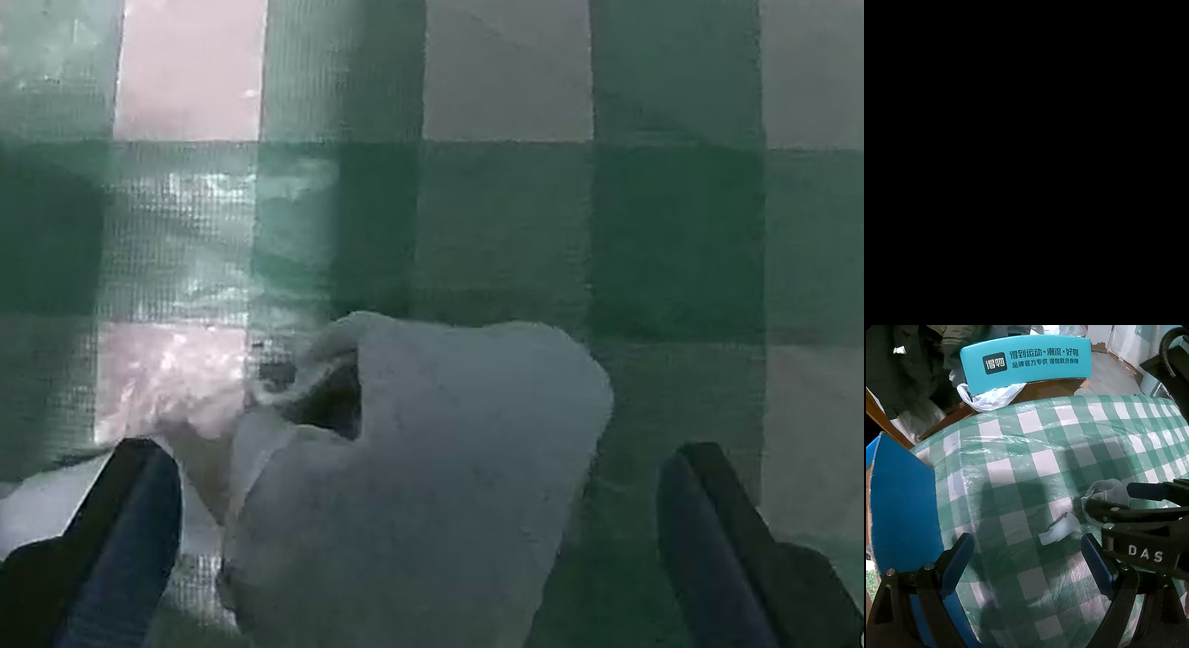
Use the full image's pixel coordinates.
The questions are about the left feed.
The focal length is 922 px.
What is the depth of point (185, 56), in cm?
16.6
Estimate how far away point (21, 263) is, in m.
0.165
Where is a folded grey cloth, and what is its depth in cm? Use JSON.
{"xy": [416, 535], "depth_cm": 10.5}
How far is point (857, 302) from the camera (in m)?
0.142
